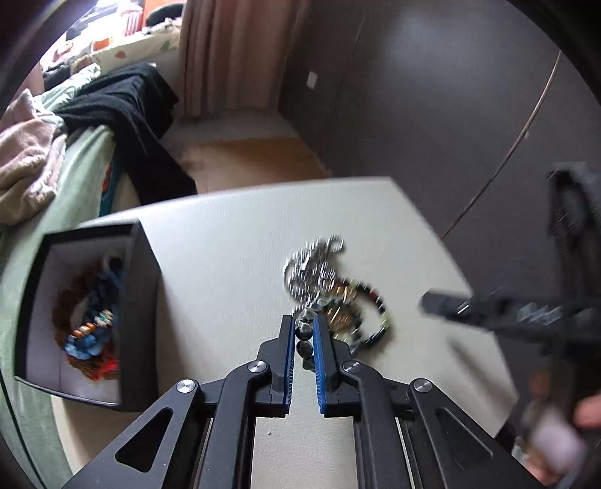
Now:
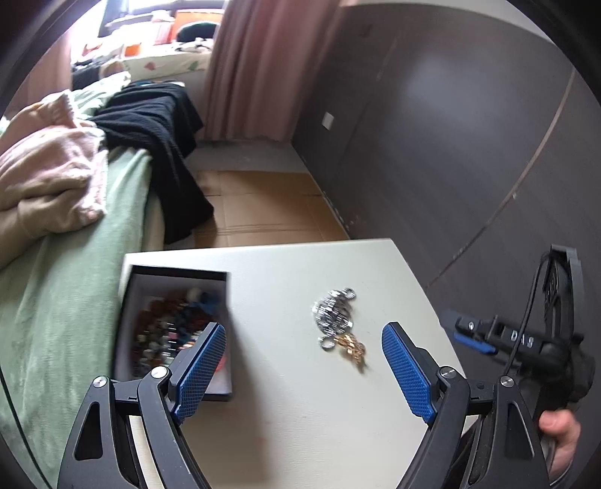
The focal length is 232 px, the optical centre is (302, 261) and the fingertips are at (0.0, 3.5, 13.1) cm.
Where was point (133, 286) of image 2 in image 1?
[49, 261]
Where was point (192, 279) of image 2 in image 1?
[102, 240]
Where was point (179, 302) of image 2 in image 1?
[95, 275]
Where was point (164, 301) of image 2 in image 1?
[82, 275]
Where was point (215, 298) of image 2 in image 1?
[124, 263]
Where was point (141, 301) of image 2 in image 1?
[65, 279]
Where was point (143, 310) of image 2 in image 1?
[66, 290]
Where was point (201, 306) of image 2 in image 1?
[112, 276]
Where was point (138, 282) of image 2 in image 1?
[55, 255]
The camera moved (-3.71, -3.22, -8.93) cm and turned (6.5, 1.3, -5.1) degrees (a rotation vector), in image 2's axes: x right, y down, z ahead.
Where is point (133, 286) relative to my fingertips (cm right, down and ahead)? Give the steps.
Same point in image 1: (49, 261)
Lens distortion: too large to triangulate
Estimated depth ~ 18.1 cm
Right of the camera ~ -16.4 cm
Down from the camera ~ 2.4 cm
Offset = (right, down, depth) - fingertips = (-16.4, 2.4, 18.1) - (0.0, 3.5, 13.1) = (-16.4, -1.1, 5.0) cm
Is that point where the fingertips would close? no
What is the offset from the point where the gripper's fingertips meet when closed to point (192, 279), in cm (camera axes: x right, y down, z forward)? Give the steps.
Same point in image 1: (102, 240)
Lens distortion: too large to triangulate
Estimated depth ~ 20.6 cm
Right of the camera ~ -10.6 cm
Down from the camera ~ 1.7 cm
Offset = (right, down, depth) - fingertips = (-10.6, 1.7, 20.6) - (0.0, 3.5, 13.1) = (-10.6, -1.8, 7.5) cm
Is that point where the fingertips would close? no
